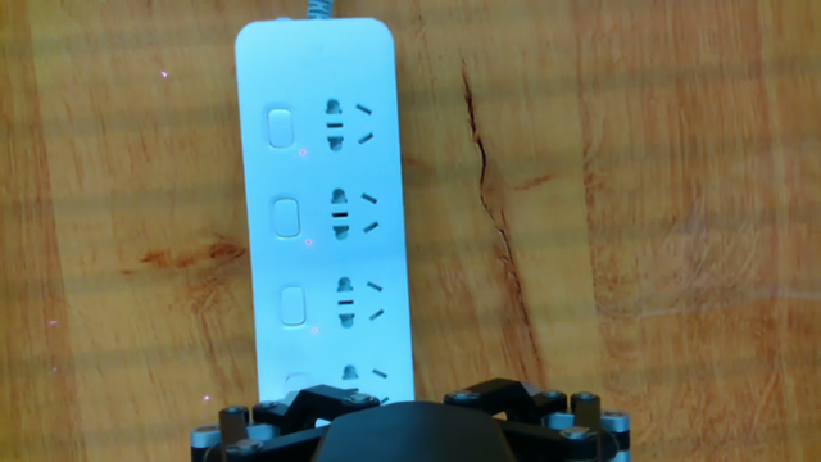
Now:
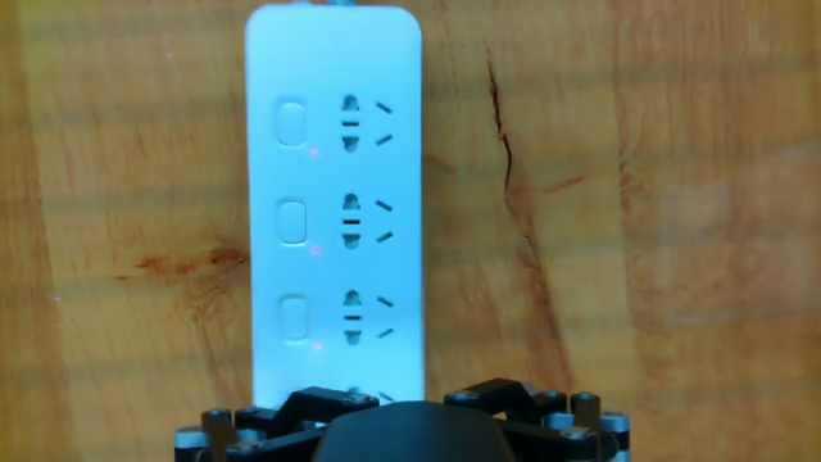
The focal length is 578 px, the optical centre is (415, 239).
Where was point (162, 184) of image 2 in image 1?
[163, 185]
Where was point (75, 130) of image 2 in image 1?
[82, 135]
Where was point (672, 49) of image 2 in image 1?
[630, 59]
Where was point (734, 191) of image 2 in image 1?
[689, 188]
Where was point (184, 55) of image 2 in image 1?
[183, 67]
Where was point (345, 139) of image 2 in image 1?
[330, 139]
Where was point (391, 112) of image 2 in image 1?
[371, 113]
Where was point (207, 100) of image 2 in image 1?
[205, 108]
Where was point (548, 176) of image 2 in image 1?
[519, 175]
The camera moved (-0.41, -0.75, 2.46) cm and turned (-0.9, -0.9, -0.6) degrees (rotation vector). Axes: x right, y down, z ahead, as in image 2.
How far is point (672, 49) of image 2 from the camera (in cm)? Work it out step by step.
In image 1: (630, 59)
Lens distortion: small
Corrected for the turn = (630, 59) rotated by (0.9, 0.9, 0.6) degrees = (643, 50)
Shift in x = 643 − 672 = -29 px
Pixels from centre = 643 − 415 = 228 px
Depth = (focal length × move right − pixels from centre × move ahead) ÷ shift = (578 × (-0.41) − 228 × 2.46) ÷ (-29) = (-236.98 − 560.88) ÷ (-29) = -797.86 ÷ (-29) = 27.5 cm
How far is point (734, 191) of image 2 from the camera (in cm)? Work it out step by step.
In image 1: (689, 188)
Lens distortion: small
Corrected for the turn = (689, 188) rotated by (0.9, 0.9, 0.6) degrees = (701, 181)
Shift in x = 701 − 734 = -33 px
Pixels from centre = 701 − 415 = 286 px
Depth = (focal length × move right − pixels from centre × move ahead) ÷ shift = (578 × (-0.41) − 286 × 2.46) ÷ (-33) = (-236.98 − 703.56) ÷ (-33) = -940.54 ÷ (-33) = 28.5 cm
